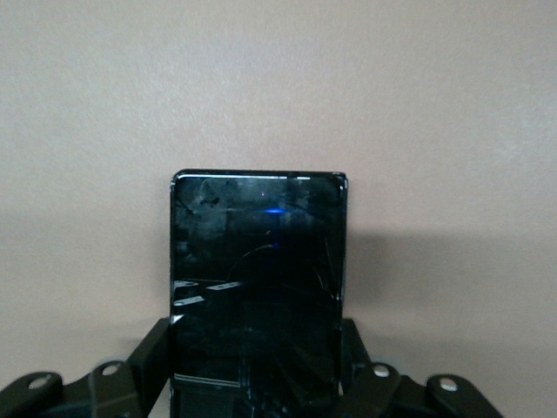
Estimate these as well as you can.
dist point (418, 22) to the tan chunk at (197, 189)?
no tan chunk in view
